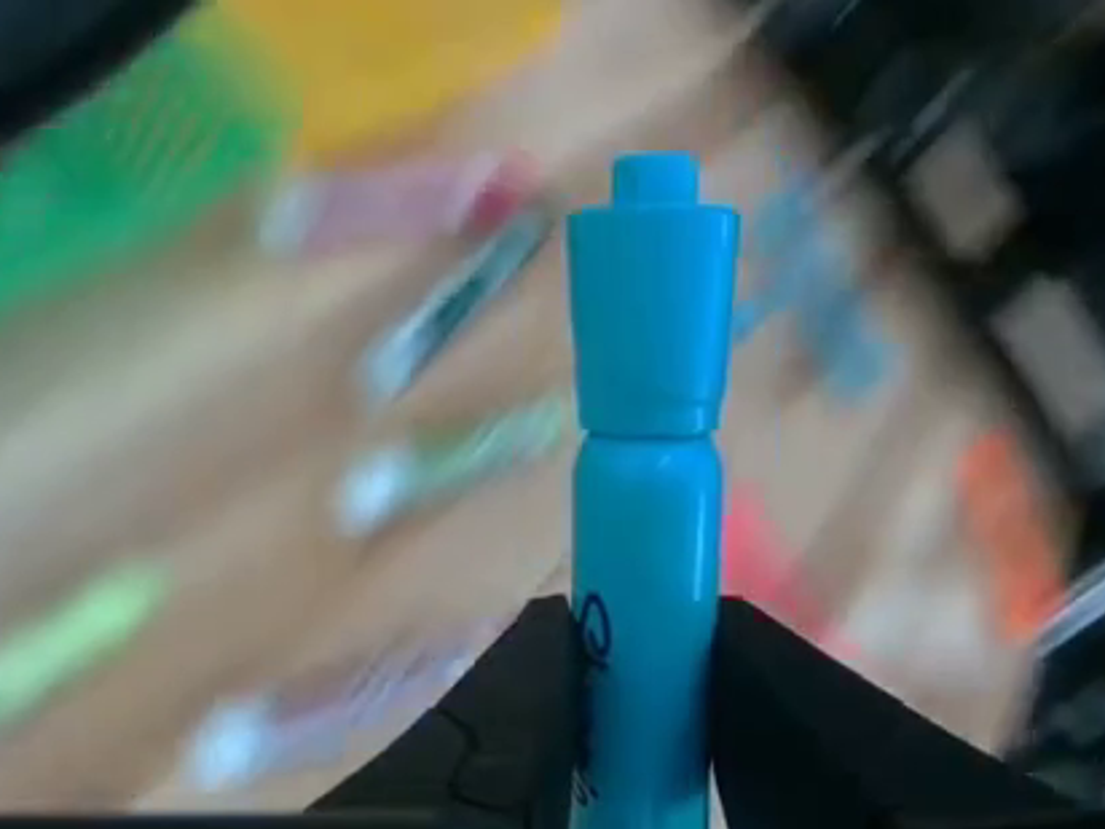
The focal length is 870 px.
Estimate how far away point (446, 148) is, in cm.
35.7
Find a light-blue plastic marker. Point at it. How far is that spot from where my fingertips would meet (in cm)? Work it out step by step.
Where the fingertips would meet: at (646, 643), depth ≈ 11.0 cm
Light-blue plastic marker: at (653, 242), depth ≈ 8.4 cm
Forward = object depth − fingertip depth = 8.4 − 11.0 = -2.6 cm
Right of the fingertips ≈ -0.2 cm
Down from the fingertips ≈ -4.3 cm
Distance = √(forward² + right² + down²) = √((-2.6)² + (-0.2)² + (-4.3)²) = 5.0 cm
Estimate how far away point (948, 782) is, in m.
0.062
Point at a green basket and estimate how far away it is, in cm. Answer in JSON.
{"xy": [111, 178], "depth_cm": 26.9}
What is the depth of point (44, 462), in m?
0.235
